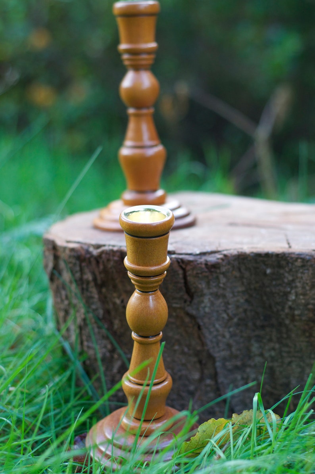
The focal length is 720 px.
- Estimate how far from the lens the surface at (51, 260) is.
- The camera is 0.787 m from the surface at (51, 260).
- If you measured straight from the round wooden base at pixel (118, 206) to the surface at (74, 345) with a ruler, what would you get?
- They're about 0.159 m apart.
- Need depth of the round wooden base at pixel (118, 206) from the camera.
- Estimated at 0.792 m.
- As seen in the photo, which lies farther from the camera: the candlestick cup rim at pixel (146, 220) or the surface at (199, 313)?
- My answer is the surface at (199, 313).
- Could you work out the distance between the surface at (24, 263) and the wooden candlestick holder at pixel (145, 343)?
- roughly 0.420 m
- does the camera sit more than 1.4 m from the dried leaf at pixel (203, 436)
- No.
